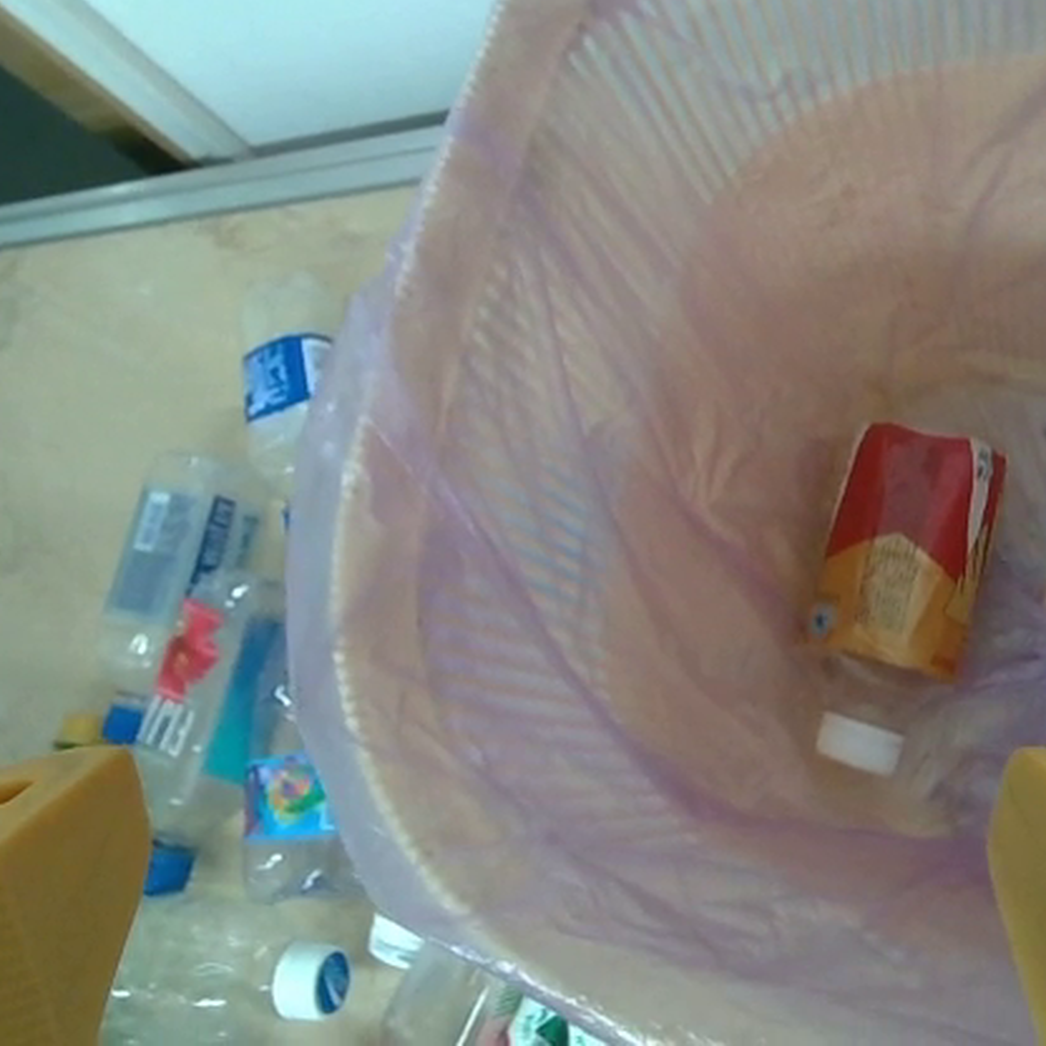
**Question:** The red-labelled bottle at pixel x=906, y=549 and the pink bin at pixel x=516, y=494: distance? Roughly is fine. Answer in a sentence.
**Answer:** In the real scene, the red-labelled bottle at pixel x=906, y=549 and the pink bin at pixel x=516, y=494 are separated by 0.21 metres, point to point.

